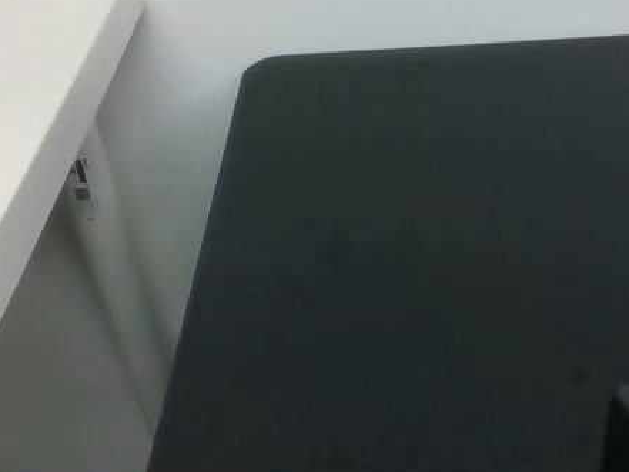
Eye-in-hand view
Which one is more distant from the lens: the surface at (571,76) or the surface at (170,431)? Answer in a sentence.
=> That would be the surface at (571,76).
Which one is more distant from the lens: the surface at (59,12) or the surface at (23,435)? Answer in a sentence.
=> That would be the surface at (23,435).
Please determine how far apart the surface at (327,187) and the surface at (59,12) are. Tell me briefly.
=> Just about 22.6 centimeters.
So how far away from us is the surface at (324,258) in this picture? Answer in a sentence.
=> The surface at (324,258) sits about 48.2 centimeters away.
Depth estimate for the surface at (327,187), please. Tell me briefly.
=> Depth: 53.2 centimeters.
is the surface at (605,147) further away than 30 centimeters from cam
Answer yes or no.
=> yes
